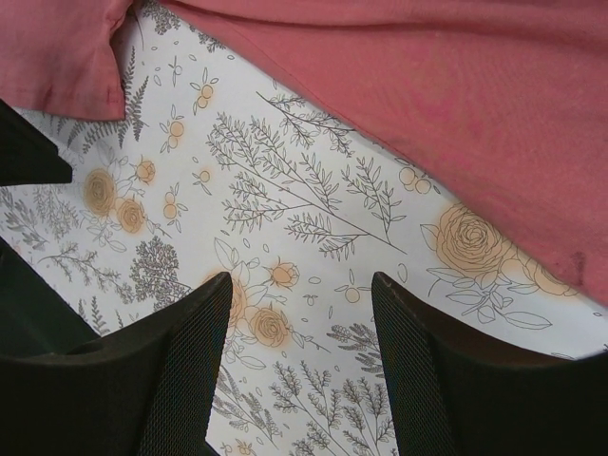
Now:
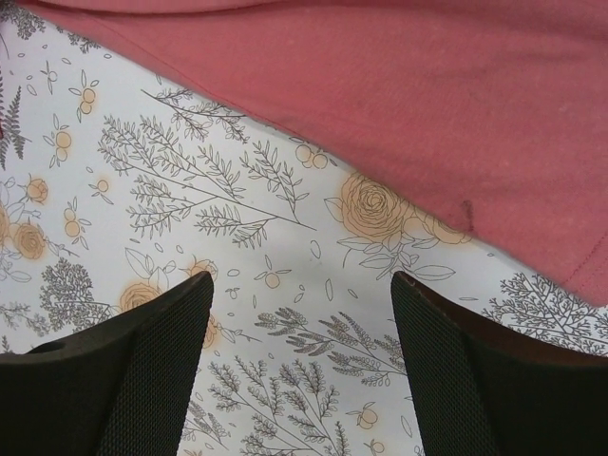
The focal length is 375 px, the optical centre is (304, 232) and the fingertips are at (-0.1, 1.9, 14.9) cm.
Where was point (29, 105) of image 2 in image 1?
[153, 94]
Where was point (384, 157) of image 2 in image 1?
[495, 193]
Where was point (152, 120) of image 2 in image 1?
[262, 121]
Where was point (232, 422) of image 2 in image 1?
[286, 423]
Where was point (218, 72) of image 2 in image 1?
[334, 85]
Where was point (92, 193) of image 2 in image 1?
[194, 181]
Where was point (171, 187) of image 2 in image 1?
[268, 188]
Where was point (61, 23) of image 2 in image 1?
[194, 23]
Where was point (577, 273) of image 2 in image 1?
out of view
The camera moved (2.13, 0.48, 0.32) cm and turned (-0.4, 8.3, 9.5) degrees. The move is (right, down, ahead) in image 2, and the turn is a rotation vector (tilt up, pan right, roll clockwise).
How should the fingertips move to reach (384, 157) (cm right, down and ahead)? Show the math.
Match in image 1: (495, 193)
Lens distortion: small
Corrected for the turn = (495, 193) rotated by (0.4, -8.3, -9.5) degrees = (423, 168)
Parallax in x = 423 - 384 = 39 px
Pixels from centre = 423 - 304 = 119 px
Depth = (focal length * move right - pixels from centre * move ahead) / parallax = (375 * 2.13 - 119 * 0.32) / 39 = (798.75 - 38.08) / 39 = 760.67 / 39 = 19.5 cm
Right of the camera = (x - centre x) * depth / focal length = (384 - 304) * 19.5 / 375 = 4.2 cm
Down from the camera = (y - centre y) * depth / focal length = (157 - 232) * 19.5 / 375 = -3.9 cm
From the fingertips = (right, down, depth) - fingertips = (4.2, -3.9, 19.5) - (-0.1, 1.9, 14.9) = (4.3, -5.8, 4.6) cm
If I closed now, would that point be between the fingertips? no
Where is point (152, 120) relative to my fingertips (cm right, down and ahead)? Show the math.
Match in image 1: (262, 121)
Lens distortion: small
Corrected for the turn = (262, 121) rotated by (0.4, -8.3, -9.5) degrees = (187, 128)
Parallax in x = 187 - 152 = 35 px
Pixels from centre = 187 - 304 = -117 px
Depth = (focal length * move right - pixels from centre * move ahead) / parallax = (375 * 2.13 - (-117) * 0.32) / 35 = (798.75 - (-37.44)) / 35 = 836.19 / 35 = 23.9 cm
Right of the camera = (x - centre x) * depth / focal length = (152 - 304) * 23.9 / 375 = -9.7 cm
Down from the camera = (y - centre y) * depth / focal length = (120 - 232) * 23.9 / 375 = -7.1 cm
From the fingertips = (right, down, depth) - fingertips = (-9.7, -7.1, 23.9) - (-0.1, 1.9, 14.9) = (-9.6, -9.0, 9.0) cm
If I closed now, would that point be between the fingertips? no
